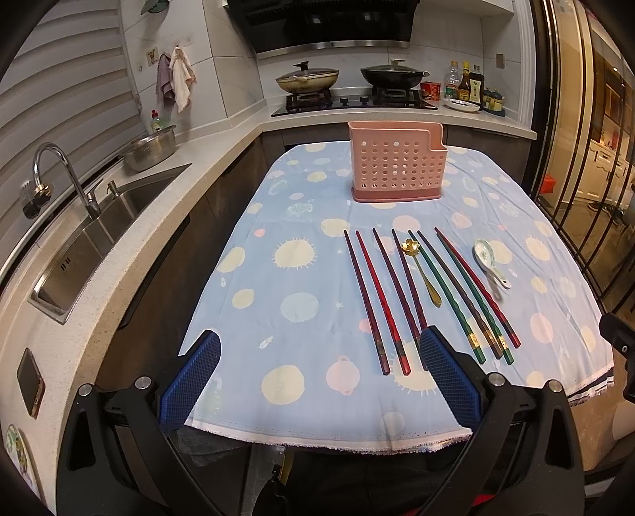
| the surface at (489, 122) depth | 74.6 cm |
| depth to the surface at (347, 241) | 37.6 cm |
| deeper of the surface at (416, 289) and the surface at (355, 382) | The surface at (416, 289) |
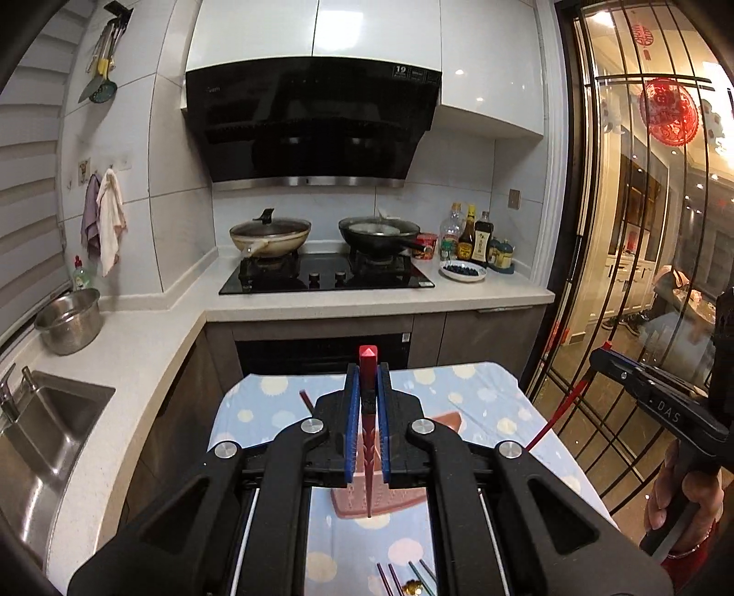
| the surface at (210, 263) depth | 112.9 cm |
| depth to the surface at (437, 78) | 73.9 cm |
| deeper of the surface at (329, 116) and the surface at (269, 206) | The surface at (269, 206) |
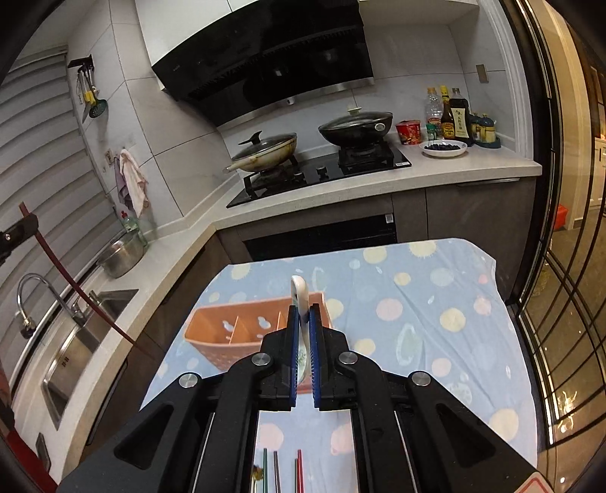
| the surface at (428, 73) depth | 80.7 cm |
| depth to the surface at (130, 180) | 76.6 cm |
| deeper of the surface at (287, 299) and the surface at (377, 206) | The surface at (377, 206) |
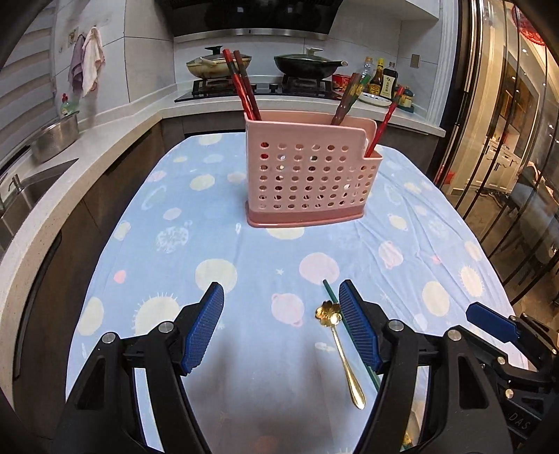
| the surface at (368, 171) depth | 26.9 cm |
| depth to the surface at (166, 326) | 7.3 cm |
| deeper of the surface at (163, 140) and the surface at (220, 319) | The surface at (163, 140) |
